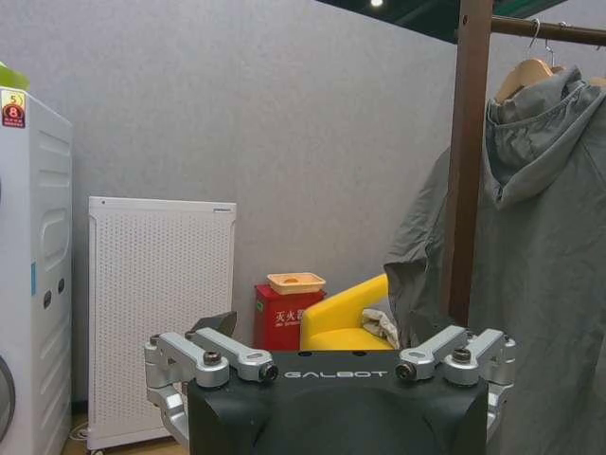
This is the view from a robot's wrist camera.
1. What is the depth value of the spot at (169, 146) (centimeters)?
about 184.8 centimeters
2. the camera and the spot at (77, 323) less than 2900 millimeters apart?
yes
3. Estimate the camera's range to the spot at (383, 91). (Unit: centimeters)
about 233.5 centimeters
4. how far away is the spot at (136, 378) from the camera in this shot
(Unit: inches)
about 59.9 inches
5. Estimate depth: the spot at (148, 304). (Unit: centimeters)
about 150.9 centimeters
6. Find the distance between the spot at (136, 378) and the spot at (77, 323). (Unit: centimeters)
about 46.8 centimeters
